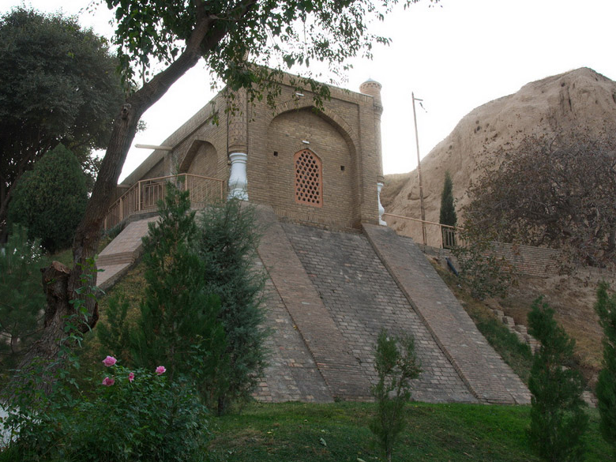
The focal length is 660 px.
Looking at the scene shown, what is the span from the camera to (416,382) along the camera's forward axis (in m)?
11.5

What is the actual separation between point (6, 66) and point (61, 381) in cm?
1713

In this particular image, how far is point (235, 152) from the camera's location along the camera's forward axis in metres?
15.5

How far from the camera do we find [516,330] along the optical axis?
15.4 meters

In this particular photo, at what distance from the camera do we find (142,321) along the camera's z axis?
20.9 ft

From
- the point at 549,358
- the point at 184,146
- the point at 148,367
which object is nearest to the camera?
the point at 148,367

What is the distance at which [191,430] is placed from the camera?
5.04 meters

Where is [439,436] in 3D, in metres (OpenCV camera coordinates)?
(1.64, 2.56, 8.22)

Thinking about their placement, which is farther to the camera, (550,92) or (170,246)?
(550,92)

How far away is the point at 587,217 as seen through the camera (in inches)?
773

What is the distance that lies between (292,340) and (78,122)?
542 inches

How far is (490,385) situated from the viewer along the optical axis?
1225 centimetres

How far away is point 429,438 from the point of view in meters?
8.02

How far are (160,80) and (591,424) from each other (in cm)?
846

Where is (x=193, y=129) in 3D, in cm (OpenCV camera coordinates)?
(-312, -278, 1785)

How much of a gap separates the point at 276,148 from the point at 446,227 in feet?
21.5

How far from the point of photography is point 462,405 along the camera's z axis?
34.2 feet

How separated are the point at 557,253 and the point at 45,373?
17485 mm

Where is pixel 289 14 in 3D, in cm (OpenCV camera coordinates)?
(-24, -279, 845)

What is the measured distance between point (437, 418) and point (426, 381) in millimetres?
2798

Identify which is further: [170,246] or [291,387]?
[291,387]

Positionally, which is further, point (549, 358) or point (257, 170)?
point (257, 170)

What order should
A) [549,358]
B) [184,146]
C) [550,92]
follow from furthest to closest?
[550,92]
[184,146]
[549,358]
